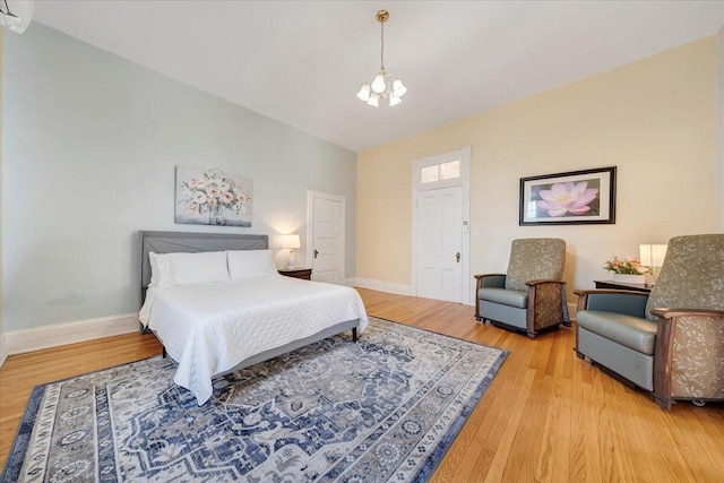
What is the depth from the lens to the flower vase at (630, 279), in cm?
279.7
